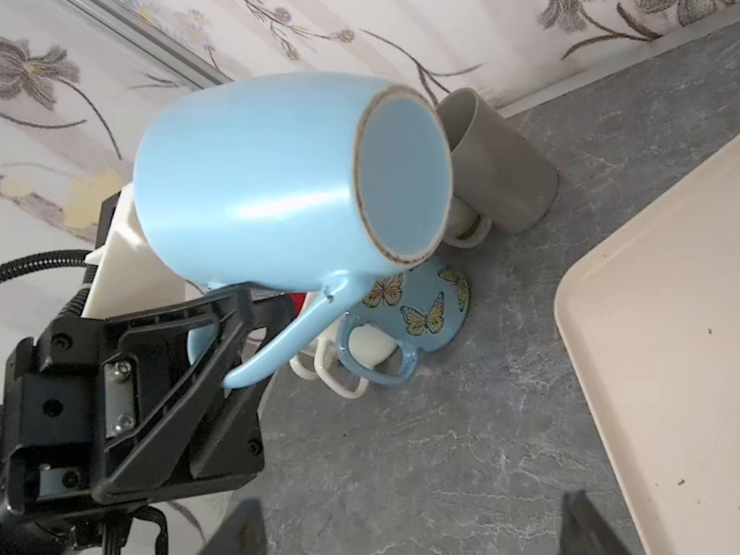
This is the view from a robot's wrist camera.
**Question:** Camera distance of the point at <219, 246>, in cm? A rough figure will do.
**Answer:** 18

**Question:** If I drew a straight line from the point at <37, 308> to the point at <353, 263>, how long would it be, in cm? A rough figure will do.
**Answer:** 66

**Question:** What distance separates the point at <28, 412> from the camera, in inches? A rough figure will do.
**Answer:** 8

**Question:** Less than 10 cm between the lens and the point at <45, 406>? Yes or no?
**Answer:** no

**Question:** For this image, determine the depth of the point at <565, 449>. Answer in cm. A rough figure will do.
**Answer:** 36

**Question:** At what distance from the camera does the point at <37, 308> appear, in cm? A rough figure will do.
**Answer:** 68

